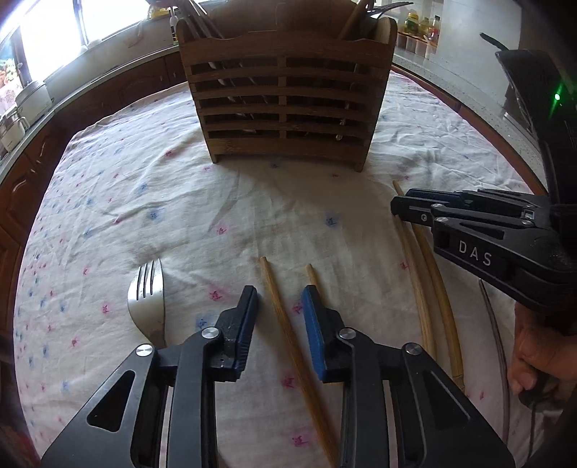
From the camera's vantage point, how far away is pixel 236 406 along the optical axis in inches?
3.57

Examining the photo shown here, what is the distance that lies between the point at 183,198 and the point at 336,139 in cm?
13.4

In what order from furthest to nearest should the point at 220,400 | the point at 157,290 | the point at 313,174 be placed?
the point at 313,174, the point at 157,290, the point at 220,400

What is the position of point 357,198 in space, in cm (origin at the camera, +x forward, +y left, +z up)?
(16.5, -6.3, 2.9)

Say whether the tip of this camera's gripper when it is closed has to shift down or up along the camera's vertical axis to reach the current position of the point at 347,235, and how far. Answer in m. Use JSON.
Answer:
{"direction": "up", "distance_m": 0.035}

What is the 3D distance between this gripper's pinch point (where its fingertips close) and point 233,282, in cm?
2.7

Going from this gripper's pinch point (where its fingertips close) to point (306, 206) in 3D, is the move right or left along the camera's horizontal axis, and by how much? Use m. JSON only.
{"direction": "right", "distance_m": 0.022}

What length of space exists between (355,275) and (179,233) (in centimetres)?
12.4

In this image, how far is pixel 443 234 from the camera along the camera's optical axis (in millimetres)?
92

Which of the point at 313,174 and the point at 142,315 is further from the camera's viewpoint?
the point at 313,174

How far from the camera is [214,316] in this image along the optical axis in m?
0.119

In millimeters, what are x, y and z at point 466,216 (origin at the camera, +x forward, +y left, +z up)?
(90, -104, 11)

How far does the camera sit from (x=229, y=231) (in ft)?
0.493

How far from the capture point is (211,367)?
0.204 feet

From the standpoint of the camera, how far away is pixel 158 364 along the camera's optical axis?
61 mm

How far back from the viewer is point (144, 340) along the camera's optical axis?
109mm

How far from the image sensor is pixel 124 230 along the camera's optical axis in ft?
0.505

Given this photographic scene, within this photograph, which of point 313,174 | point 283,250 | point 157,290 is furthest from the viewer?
point 313,174

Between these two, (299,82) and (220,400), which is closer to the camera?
(220,400)

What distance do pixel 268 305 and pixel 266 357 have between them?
0.098 ft

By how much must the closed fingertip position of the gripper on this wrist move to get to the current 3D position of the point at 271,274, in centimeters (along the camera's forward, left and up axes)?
(0.2, 0.3, 1.1)

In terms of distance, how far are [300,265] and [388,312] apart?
6.3 centimetres

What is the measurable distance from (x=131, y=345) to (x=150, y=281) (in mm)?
45

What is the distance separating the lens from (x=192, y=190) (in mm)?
173

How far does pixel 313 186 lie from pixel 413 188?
0.086 metres

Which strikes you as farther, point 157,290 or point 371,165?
point 371,165

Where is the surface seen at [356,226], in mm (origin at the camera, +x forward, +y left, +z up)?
(151, -56, 7)
